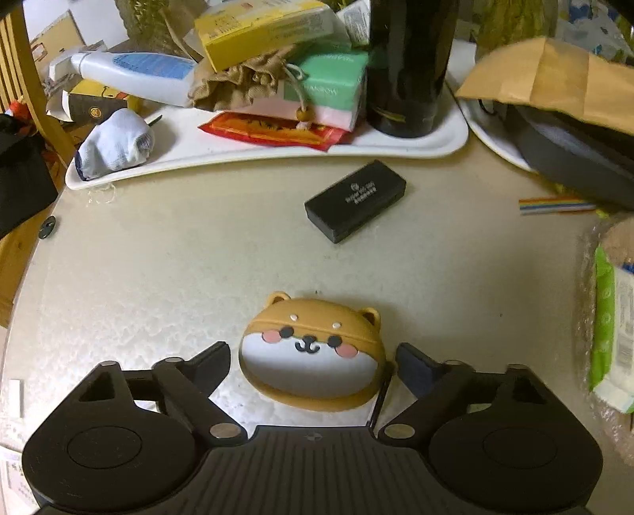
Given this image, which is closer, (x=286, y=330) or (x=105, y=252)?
(x=286, y=330)

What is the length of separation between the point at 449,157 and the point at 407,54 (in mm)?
95

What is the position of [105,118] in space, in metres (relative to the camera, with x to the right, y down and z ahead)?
(-0.249, -0.188, 0.255)

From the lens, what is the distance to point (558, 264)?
0.554 ft

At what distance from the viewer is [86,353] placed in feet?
0.560

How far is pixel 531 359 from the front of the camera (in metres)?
0.145

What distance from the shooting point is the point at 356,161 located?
22.0 centimetres

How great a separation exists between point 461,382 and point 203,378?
0.087 metres

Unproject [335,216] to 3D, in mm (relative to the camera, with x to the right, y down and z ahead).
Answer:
(14, -36, 183)

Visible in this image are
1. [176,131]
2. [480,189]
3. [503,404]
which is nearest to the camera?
[503,404]

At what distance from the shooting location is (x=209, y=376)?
10.3cm

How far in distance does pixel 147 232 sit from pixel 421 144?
234mm

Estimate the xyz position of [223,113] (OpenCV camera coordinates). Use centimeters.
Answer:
(-8.8, -15.8, 25.1)

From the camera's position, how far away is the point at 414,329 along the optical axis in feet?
0.536

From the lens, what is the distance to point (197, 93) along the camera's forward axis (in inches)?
6.93

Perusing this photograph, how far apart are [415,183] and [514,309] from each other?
0.117 meters

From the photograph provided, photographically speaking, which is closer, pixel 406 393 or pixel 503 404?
pixel 503 404

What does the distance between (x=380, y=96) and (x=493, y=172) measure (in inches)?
4.47

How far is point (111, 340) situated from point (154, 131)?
22.5 cm

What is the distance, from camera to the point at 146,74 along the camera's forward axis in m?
0.227

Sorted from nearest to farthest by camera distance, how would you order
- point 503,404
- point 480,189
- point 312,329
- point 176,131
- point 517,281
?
point 503,404 → point 312,329 → point 517,281 → point 480,189 → point 176,131

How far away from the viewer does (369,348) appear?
123mm

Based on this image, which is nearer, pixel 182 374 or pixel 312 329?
pixel 182 374
